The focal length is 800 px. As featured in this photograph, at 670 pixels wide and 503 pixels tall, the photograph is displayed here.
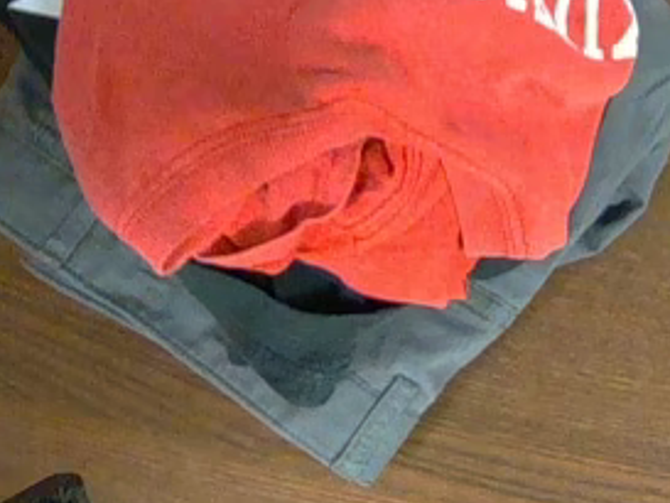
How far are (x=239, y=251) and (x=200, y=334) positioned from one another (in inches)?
2.84

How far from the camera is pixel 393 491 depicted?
0.360 m

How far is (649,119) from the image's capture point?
32.4 centimetres

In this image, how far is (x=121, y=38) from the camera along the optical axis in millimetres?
300

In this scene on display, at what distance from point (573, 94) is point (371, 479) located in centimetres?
18.8

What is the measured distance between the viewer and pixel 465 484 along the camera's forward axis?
13.91 inches

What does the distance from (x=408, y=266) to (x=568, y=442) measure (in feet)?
0.411

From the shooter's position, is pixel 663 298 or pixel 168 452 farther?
pixel 168 452

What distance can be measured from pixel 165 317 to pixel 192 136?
10.2cm

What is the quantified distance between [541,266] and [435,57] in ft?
0.337

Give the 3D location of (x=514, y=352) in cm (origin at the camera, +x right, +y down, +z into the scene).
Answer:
(8.3, 4.7, 36.4)

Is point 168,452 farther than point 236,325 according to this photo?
Yes

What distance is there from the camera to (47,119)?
366mm

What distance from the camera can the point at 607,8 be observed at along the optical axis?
0.297 metres

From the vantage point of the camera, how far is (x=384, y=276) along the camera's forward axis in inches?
11.53

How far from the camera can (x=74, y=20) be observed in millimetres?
307

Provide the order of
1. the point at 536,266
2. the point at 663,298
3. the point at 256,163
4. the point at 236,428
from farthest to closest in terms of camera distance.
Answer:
1. the point at 236,428
2. the point at 663,298
3. the point at 536,266
4. the point at 256,163

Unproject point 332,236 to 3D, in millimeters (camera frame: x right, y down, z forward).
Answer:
(0, -5, 287)

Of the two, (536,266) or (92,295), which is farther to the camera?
(92,295)

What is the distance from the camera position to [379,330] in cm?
32.6

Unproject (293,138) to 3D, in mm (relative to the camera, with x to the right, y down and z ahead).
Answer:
(-13, -38, 272)

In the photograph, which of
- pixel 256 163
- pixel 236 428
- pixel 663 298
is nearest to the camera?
pixel 256 163

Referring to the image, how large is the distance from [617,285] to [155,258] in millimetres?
204
